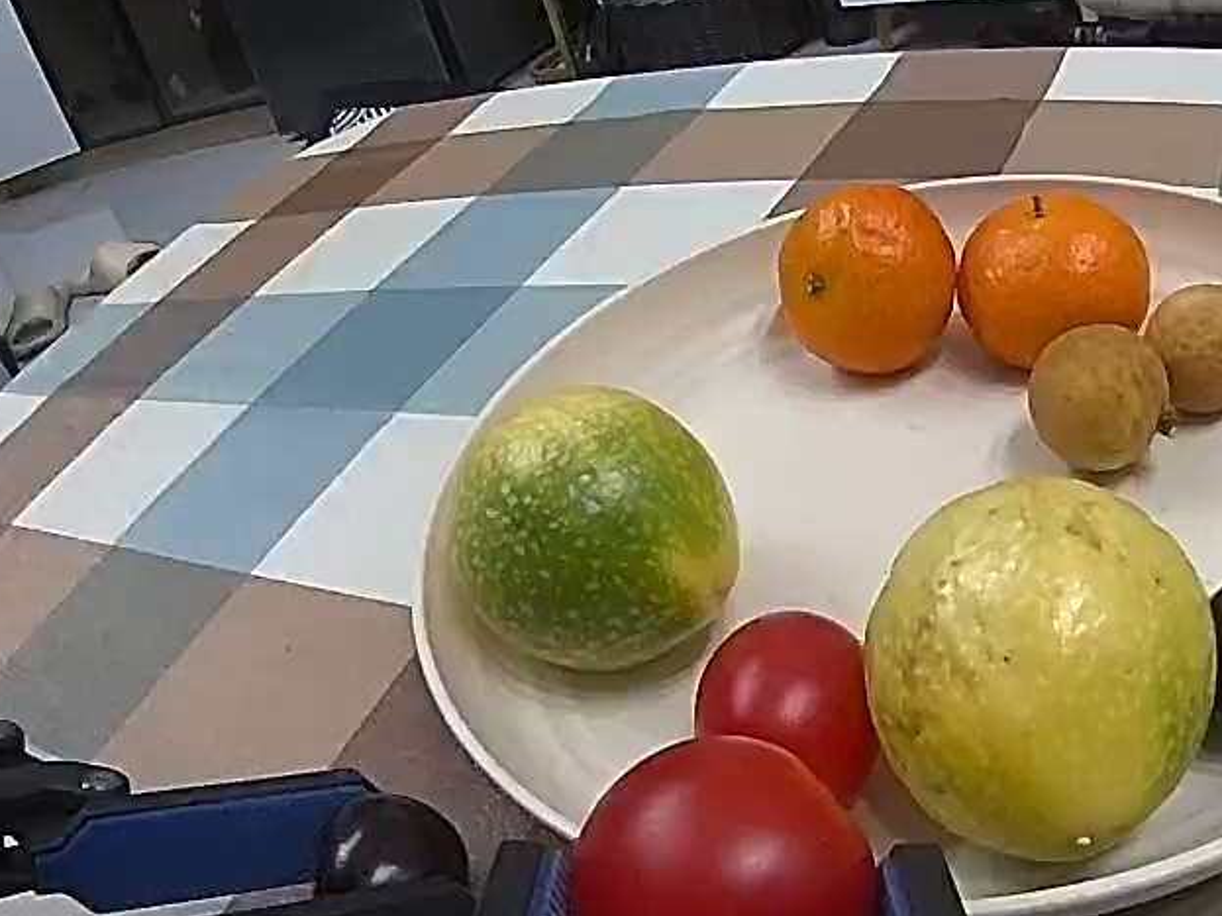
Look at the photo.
- Along the camera's depth axis, is the green-yellow fruit located at (x=593, y=528) closer or farther than the red tomato located at (x=724, y=881)?
- Farther.
- Is the green-yellow fruit located at (x=593, y=528) narrow enough to go between the gripper's fingers at their full opening of 5.1 inches?
- Yes.
- Which direction on screen, down or up, brings the red tomato located at (x=724, y=881) to the yellow fruit located at (x=1038, y=665)?
- Up.
- Toward which side of the frame must the green-yellow fruit located at (x=593, y=528) be moved to get to the yellow fruit located at (x=1038, y=665)? Say left or right.
- Right.
- With respect to the yellow fruit located at (x=1038, y=665), is the red tomato located at (x=724, y=881) on the right or the left as seen in the photo?
- Left.
- The green-yellow fruit located at (x=593, y=528) stays where it is. Does the red tomato located at (x=724, y=881) need to move up or down in the image to get there?
- Up.
